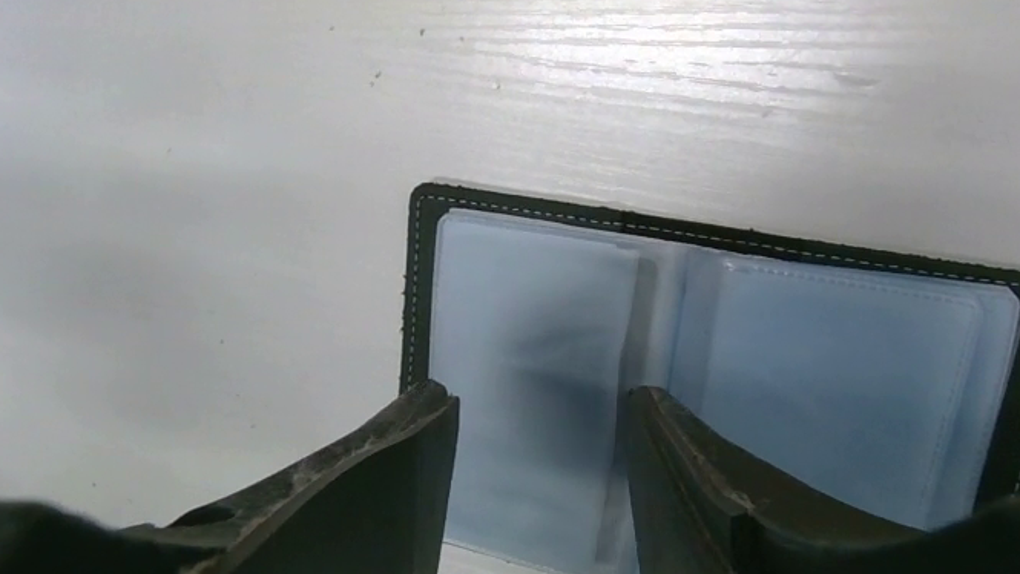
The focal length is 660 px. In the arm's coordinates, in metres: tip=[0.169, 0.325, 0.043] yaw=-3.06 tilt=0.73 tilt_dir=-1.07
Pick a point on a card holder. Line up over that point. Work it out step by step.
Card holder: pixel (850, 358)
Going straight down, the gripper lands at: (568, 373)
Gap right in the picture ≈ 0.065 m
Gap up in the picture ≈ 0.010 m
Picture right, in the arm's axes = (cos(yaw), sin(yaw)) = (cos(-3.06), sin(-3.06)) = (-0.997, -0.082)
Picture up, in the arm's axes = (-sin(yaw), cos(yaw)) = (0.082, -0.997)
Move = gap right × picture right + gap up × picture up = 0.065 × (-0.997, -0.082) + 0.010 × (0.082, -0.997) = (-0.064, -0.015) m
Target = tip + move = (0.169, 0.325) + (-0.064, -0.015) = (0.105, 0.310) m
Distance to move = √((-0.064)² + (-0.015)²) = 0.066 m
Already lined up (within 0.02 m)? 0.066 ≥ 0.02, so no
